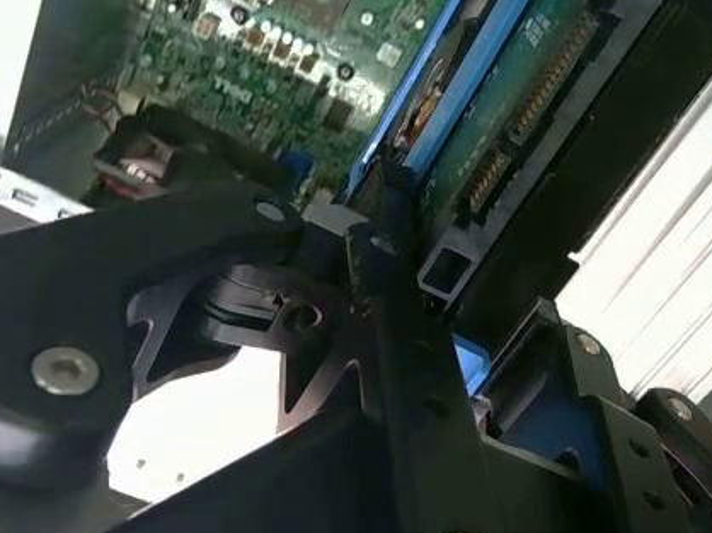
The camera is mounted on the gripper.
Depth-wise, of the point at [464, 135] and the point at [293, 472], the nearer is the point at [293, 472].
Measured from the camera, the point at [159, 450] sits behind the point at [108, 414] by 59 centimeters.
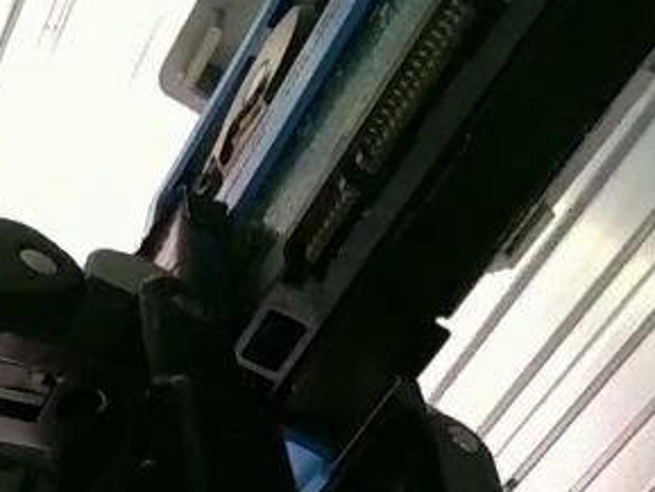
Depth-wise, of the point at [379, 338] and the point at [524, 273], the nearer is the point at [379, 338].
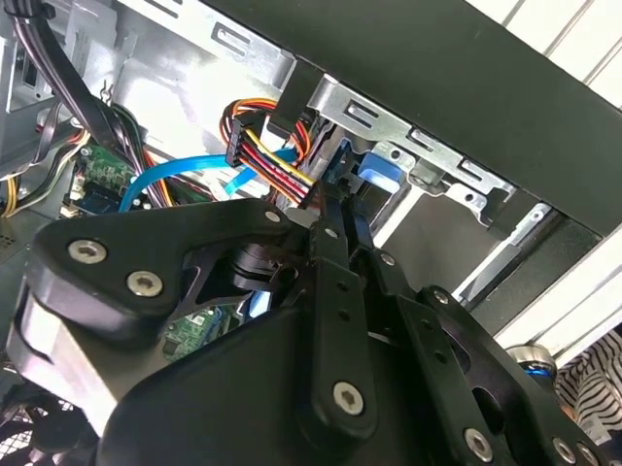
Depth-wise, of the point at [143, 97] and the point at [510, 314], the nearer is the point at [510, 314].
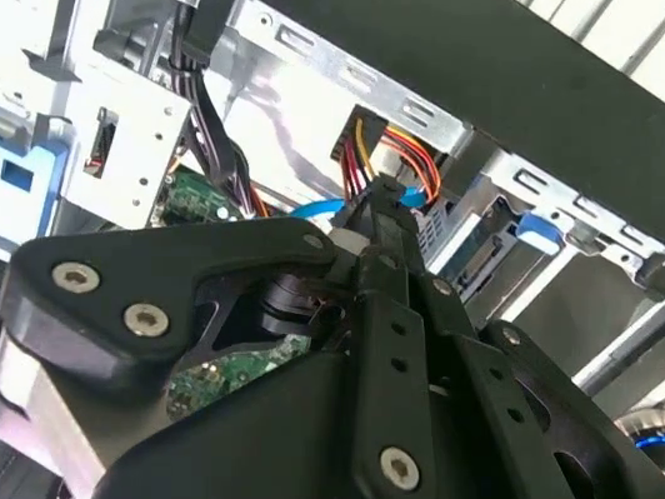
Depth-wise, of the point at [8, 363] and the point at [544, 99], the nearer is the point at [8, 363].
